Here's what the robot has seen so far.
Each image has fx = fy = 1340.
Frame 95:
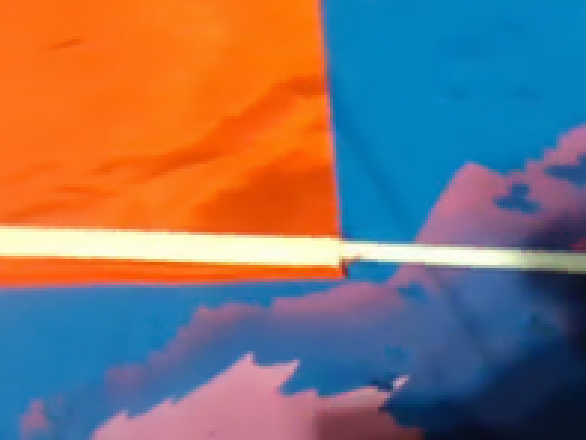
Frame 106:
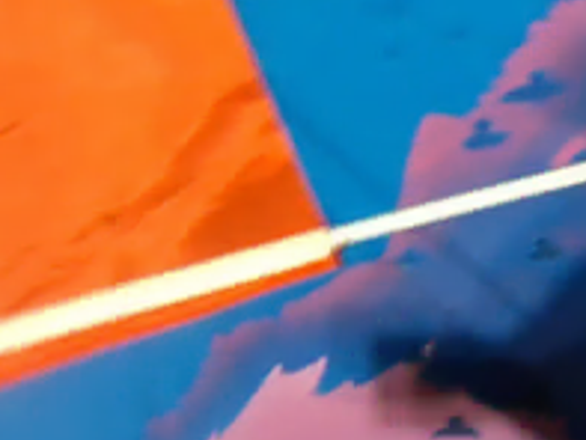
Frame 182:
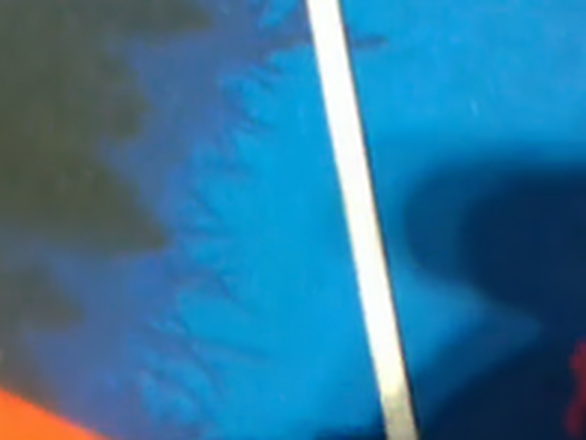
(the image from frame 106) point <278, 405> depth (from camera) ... 16.9 in
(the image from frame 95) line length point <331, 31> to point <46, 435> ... 6.2 in
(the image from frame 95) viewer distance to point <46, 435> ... 17.0 in
